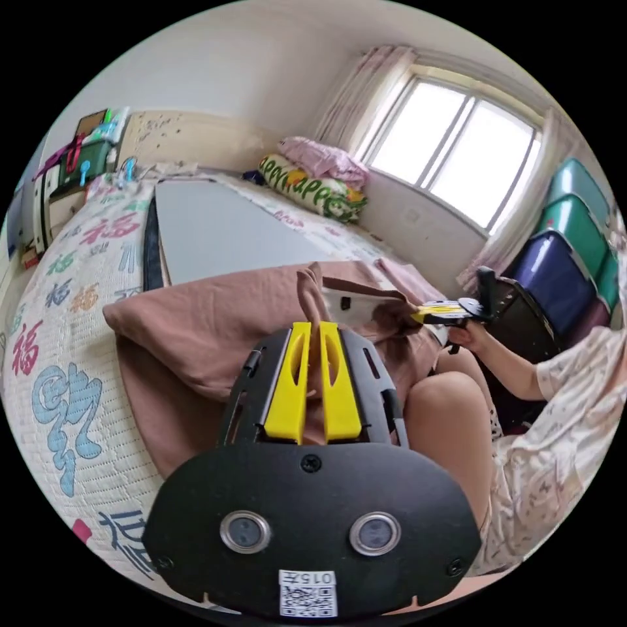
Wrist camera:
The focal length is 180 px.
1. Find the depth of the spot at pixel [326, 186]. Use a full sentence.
The distance between the lens and the spot at pixel [326, 186] is 1.49 m.
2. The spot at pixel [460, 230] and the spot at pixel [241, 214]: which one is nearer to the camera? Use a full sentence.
Of the two, the spot at pixel [460, 230] and the spot at pixel [241, 214], the one nearest the camera is the spot at pixel [241, 214].
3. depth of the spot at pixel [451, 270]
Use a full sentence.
The camera sees the spot at pixel [451, 270] at a depth of 1.57 m.
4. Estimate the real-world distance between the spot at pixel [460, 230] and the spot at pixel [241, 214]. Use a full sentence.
The vector from the spot at pixel [460, 230] to the spot at pixel [241, 214] has a length of 1.97 m.
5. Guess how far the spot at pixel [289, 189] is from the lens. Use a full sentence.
The spot at pixel [289, 189] has a depth from the camera of 1.67 m.
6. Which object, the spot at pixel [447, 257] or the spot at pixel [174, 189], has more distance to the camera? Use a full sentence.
Measured from the camera, the farther of the spot at pixel [447, 257] and the spot at pixel [174, 189] is the spot at pixel [447, 257].
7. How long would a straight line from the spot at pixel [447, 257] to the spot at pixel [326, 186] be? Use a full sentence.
In the real scene, the spot at pixel [447, 257] and the spot at pixel [326, 186] are separated by 1.41 m, point to point.
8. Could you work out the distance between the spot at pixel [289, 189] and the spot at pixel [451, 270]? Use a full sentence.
The actual distance between the spot at pixel [289, 189] and the spot at pixel [451, 270] is close to 1.91 m.
